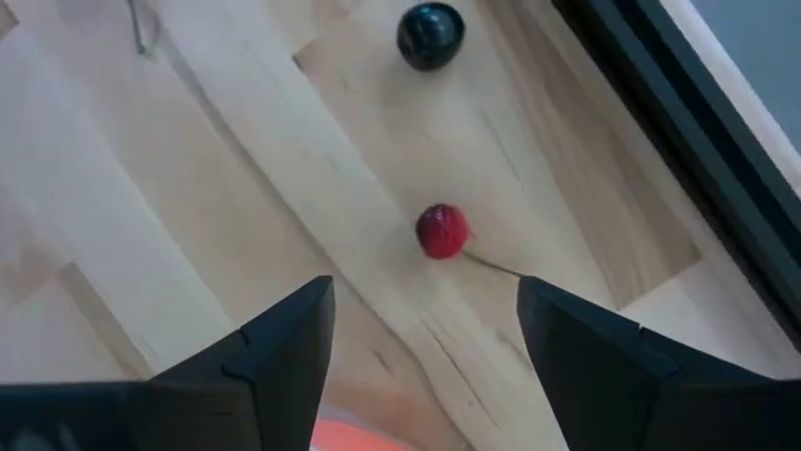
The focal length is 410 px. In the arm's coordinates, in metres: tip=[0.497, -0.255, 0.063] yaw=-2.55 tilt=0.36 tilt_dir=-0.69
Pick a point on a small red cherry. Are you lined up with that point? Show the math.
Small red cherry: pixel (442, 232)
Going straight down, the gripper lands at: (439, 269)
Offset right in the picture ≈ 0.001 m
Offset up in the picture ≈ 0.016 m
Picture right, in the arm's axes = (cos(yaw), sin(yaw)) = (cos(-2.55), sin(-2.55)) = (-0.830, -0.558)
Picture up, in the arm's axes = (-sin(yaw), cos(yaw)) = (0.558, -0.830)
Move = offset right × picture right + offset up × picture up = 0.001 × (-0.830, -0.558) + 0.016 × (0.558, -0.830) = (0.008, -0.014) m
Goal = tip + move = (0.497, -0.255) + (0.008, -0.014) = (0.505, -0.269) m
Distance to move = √(0.008² + (-0.014)²) = 0.016 m
Lined up (within 0.02 m)? 0.016 < 0.02, so yes
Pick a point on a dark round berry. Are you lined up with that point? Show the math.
Dark round berry: pixel (431, 33)
Going straight down, the gripper lands at: (439, 269)
Offset right in the picture ≈ -0.003 m
Offset up in the picture ≈ 0.087 m
Picture right, in the arm's axes = (cos(yaw), sin(yaw)) = (cos(-2.55), sin(-2.55)) = (-0.830, -0.558)
Picture up, in the arm's axes = (-sin(yaw), cos(yaw)) = (0.558, -0.830)
Move = offset right × picture right + offset up × picture up = -0.003 × (-0.830, -0.558) + 0.087 × (0.558, -0.830) = (0.051, -0.071) m
Goal = tip + move = (0.497, -0.255) + (0.051, -0.071) = (0.548, -0.326) m
Distance to move = √(0.051² + (-0.071)²) = 0.087 m
Lined up (within 0.02 m)? 0.087 ≥ 0.02, so no
